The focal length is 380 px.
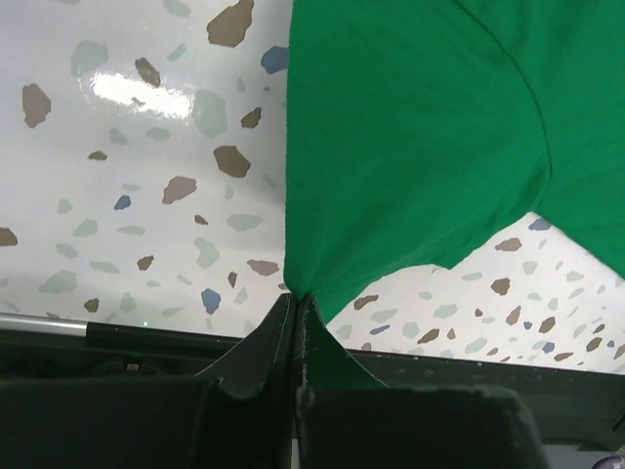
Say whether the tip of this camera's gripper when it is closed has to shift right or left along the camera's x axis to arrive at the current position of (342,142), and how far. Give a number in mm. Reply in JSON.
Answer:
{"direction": "right", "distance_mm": 21}

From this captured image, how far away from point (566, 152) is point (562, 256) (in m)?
0.090

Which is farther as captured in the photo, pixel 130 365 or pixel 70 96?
pixel 130 365

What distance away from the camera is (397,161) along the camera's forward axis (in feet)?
0.726

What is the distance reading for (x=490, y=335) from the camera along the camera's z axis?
323mm

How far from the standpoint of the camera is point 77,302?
0.784 feet

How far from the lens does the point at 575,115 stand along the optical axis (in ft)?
0.738

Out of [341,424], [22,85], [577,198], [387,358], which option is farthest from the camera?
[387,358]

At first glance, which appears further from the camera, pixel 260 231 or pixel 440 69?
pixel 260 231

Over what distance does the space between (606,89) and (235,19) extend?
0.210 meters

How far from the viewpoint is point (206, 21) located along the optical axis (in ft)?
0.567

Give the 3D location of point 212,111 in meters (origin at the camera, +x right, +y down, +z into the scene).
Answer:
(-0.054, -0.064, 0.194)

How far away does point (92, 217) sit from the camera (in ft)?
0.696

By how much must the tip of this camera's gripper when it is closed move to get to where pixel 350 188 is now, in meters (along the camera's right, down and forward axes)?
(0.026, -0.053, 0.074)

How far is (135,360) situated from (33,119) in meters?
0.153

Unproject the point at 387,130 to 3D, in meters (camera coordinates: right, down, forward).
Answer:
(0.038, -0.060, 0.212)

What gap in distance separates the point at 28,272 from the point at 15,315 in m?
0.036

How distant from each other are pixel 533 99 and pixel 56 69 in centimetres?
24.8

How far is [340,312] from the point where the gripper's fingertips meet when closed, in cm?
13.5

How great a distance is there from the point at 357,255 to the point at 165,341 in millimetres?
147

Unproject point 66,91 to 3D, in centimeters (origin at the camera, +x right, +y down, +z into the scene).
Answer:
(-11.9, -6.9, 17.8)

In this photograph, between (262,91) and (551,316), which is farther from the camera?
(551,316)

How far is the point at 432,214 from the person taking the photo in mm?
236

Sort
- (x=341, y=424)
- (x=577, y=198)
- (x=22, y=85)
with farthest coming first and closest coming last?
(x=577, y=198) → (x=22, y=85) → (x=341, y=424)

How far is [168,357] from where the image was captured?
0.262 m

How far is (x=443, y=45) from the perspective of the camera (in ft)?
0.628

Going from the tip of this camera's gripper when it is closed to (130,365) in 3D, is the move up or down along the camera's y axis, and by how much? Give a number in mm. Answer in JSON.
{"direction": "down", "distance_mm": 58}
